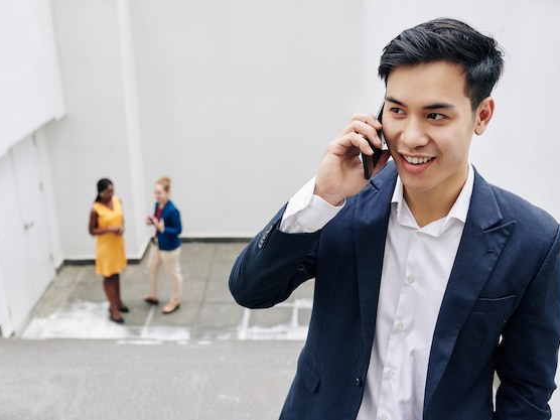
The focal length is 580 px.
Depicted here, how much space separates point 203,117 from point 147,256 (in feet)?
8.35

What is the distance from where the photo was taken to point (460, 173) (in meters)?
1.61

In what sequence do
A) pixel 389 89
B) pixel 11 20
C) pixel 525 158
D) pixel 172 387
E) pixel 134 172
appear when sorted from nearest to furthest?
1. pixel 389 89
2. pixel 525 158
3. pixel 172 387
4. pixel 11 20
5. pixel 134 172

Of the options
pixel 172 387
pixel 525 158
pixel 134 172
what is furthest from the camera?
pixel 134 172

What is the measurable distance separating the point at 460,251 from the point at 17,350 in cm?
421

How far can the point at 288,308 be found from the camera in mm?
8057

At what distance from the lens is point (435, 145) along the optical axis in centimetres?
147

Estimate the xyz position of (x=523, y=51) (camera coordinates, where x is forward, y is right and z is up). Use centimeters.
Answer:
(312, 131, 85)

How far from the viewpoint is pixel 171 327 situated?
24.6ft

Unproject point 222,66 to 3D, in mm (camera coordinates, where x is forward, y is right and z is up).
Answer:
(9175, -925, 2282)

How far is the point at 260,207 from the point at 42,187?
11.7 feet

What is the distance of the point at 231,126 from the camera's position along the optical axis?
9.52 metres

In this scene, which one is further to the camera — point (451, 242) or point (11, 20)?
point (11, 20)

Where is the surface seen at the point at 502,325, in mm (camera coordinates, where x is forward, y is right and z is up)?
(1614, 619, -323)

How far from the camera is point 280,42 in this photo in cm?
909

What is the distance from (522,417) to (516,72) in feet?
6.96

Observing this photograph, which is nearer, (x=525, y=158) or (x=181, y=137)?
(x=525, y=158)

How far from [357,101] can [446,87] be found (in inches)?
324

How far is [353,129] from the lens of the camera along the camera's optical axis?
5.12 ft

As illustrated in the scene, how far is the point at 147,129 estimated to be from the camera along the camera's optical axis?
9.49m

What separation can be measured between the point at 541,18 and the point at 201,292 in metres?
6.46

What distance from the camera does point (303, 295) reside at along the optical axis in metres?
8.44

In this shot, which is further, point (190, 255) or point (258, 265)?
point (190, 255)
